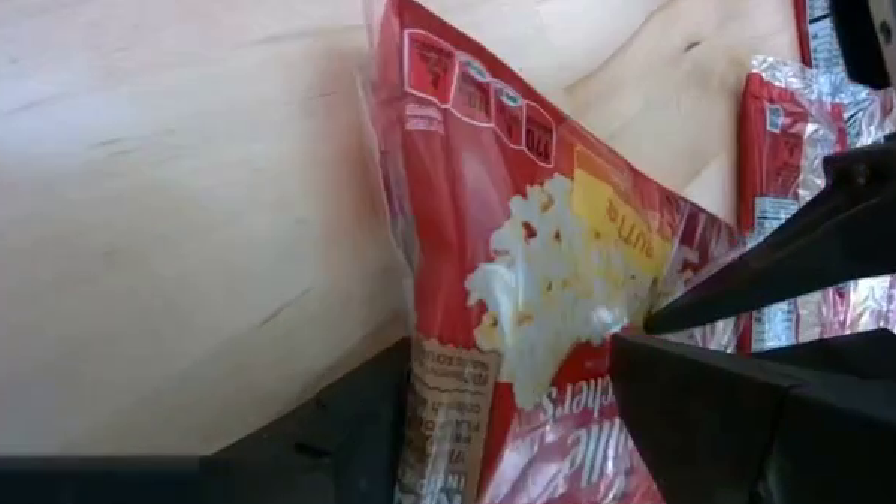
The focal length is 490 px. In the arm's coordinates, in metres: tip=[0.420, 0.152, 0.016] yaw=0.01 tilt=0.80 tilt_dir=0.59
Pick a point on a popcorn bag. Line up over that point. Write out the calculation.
Popcorn bag: at (546, 241)
Going straight down, the gripper lands at: (511, 357)
Error right in the picture: about 0.011 m
Error up in the picture: about 0.027 m
Picture right, in the arm's axes = (cos(yaw), sin(yaw)) = (cos(0.01), sin(0.01)) = (1.000, 0.010)
Picture up, in the arm's axes = (-sin(yaw), cos(yaw)) = (-0.010, 1.000)
Move = error right * picture right + error up * picture up = 0.011 * (1.000, 0.010) + 0.027 * (-0.010, 1.000) = (0.011, 0.027) m
Target = tip + move = (0.420, 0.152) + (0.011, 0.027) = (0.431, 0.179) m
Distance to move = sqrt(0.011^2 + 0.027^2) = 0.029 m
Lined up already (within 0.02 m)? 0.029 >= 0.02, so no
